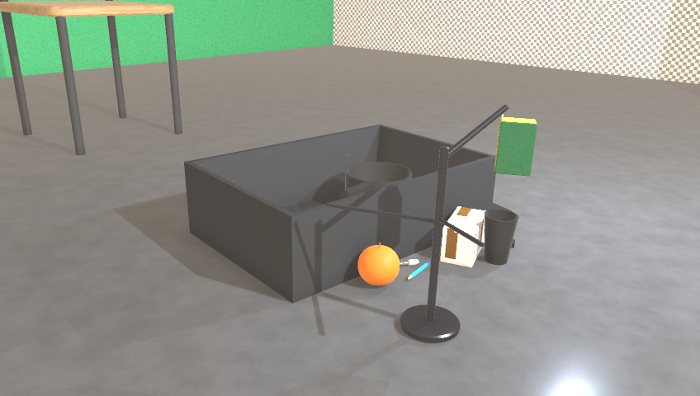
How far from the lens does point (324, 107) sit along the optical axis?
8.707 ft

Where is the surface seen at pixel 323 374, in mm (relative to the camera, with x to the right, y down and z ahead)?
(-40, 263, 845)

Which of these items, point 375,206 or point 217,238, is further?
point 217,238

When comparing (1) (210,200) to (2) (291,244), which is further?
(1) (210,200)

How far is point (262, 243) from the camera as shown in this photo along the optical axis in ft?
3.504

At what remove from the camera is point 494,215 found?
1.210 metres

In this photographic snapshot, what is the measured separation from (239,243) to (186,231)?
0.786ft

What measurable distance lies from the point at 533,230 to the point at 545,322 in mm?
413

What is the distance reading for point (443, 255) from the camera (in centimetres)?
119.3

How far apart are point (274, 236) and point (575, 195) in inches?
37.94

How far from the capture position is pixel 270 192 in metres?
1.417

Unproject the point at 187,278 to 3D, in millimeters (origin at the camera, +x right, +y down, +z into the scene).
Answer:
(-316, 157, 1108)

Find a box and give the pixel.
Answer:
[458,244]

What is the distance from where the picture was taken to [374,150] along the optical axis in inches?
63.87

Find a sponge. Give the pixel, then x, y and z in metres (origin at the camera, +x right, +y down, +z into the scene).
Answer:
(515, 146), at (0.273, -0.085, 0.938)

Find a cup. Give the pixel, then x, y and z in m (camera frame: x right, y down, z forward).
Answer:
(498, 235), at (0.304, 0.077, 1.161)

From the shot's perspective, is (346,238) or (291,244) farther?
(346,238)

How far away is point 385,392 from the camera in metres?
0.812

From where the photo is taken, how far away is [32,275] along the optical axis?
110.3 cm

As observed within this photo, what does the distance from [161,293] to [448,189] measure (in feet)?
2.068
